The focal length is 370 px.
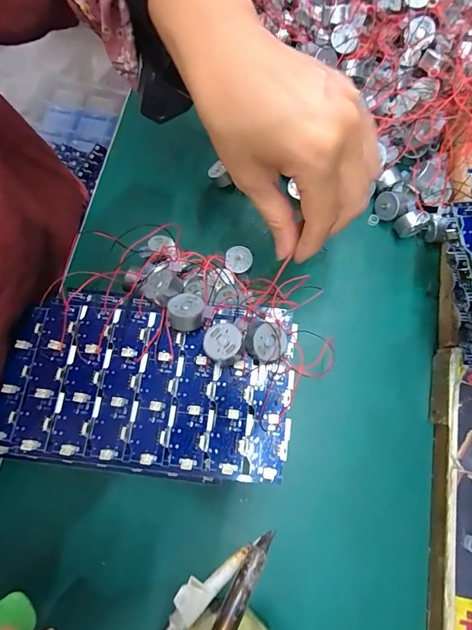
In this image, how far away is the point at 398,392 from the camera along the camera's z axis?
0.913 feet

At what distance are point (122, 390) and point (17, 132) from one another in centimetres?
19.3

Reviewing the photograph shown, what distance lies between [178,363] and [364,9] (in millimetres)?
335

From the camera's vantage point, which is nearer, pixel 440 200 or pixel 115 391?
pixel 115 391

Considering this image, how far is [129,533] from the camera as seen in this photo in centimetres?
26.2

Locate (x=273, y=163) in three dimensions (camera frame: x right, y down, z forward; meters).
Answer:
(0.019, -0.075, 0.174)

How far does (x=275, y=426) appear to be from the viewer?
23.1 cm

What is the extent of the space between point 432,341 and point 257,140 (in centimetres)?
21.1

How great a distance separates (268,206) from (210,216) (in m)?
0.123

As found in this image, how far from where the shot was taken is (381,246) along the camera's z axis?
0.997 feet

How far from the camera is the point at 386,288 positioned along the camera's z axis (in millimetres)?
295

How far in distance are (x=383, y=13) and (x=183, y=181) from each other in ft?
0.742

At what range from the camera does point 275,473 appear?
0.740 feet

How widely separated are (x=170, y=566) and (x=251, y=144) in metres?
0.257

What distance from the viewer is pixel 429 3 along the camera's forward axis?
0.273 meters

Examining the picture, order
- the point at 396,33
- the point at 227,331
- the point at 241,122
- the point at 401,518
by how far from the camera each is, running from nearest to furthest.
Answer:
1. the point at 241,122
2. the point at 227,331
3. the point at 401,518
4. the point at 396,33

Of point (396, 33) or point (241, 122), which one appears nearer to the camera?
point (241, 122)

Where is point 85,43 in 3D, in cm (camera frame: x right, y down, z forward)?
(-55.4, -100.4, 128.8)

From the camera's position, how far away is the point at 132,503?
0.269 meters

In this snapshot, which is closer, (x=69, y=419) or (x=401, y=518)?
(x=69, y=419)

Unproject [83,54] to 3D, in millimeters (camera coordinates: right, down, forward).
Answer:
(-572, -980, 1314)

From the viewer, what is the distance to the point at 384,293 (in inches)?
11.57

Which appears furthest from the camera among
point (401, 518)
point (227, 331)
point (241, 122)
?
point (401, 518)
